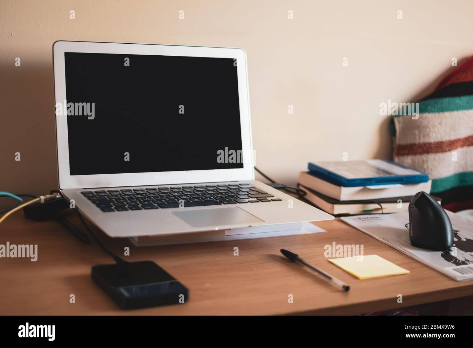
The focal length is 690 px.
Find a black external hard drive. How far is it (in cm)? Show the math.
Location: (139, 284)
Opposite edges: (91, 275), (188, 294)
Span in the image = sqrt((188 - 91)^2 + (294 - 275)^2) = 99 px
True span ≈ 10.7 cm
Distance from the camera = focal length * true span / span in the image = 690 * 10.7 / 99 = 74.6 cm
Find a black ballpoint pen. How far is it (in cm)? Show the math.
Location: (318, 271)
Opposite edges: (281, 249), (349, 289)
Span in the image = sqrt((349 - 281)^2 + (289 - 249)^2) = 79 px
True span ≈ 9.7 cm
Distance from the camera = focal length * true span / span in the image = 690 * 9.7 / 79 = 84.7 cm
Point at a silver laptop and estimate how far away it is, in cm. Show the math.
Location: (161, 139)
Opposite edges: (55, 73), (327, 219)
Span in the image = sqrt((327 - 55)^2 + (219 - 73)^2) = 309 px
True span ≈ 45.1 cm
Distance from the camera = focal length * true span / span in the image = 690 * 45.1 / 309 = 100.7 cm
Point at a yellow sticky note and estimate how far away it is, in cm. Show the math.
Location: (368, 266)
Opposite edges: (329, 260), (409, 272)
Span in the image = sqrt((409 - 329)^2 + (272 - 260)^2) = 81 px
True span ≈ 10.2 cm
Distance from the camera = focal length * true span / span in the image = 690 * 10.2 / 81 = 86.9 cm
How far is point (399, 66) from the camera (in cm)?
133.0
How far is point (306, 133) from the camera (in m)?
1.274
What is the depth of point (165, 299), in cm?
74.2
